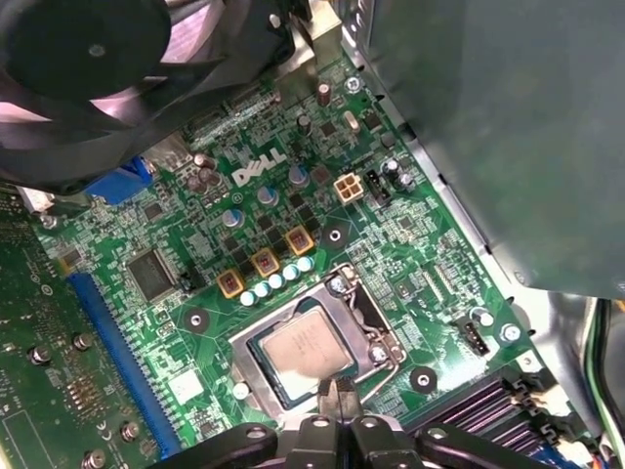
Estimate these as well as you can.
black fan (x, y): (88, 68)
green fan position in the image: no green fan in this image
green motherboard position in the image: (411, 254)
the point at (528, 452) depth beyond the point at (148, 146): 2.3 cm
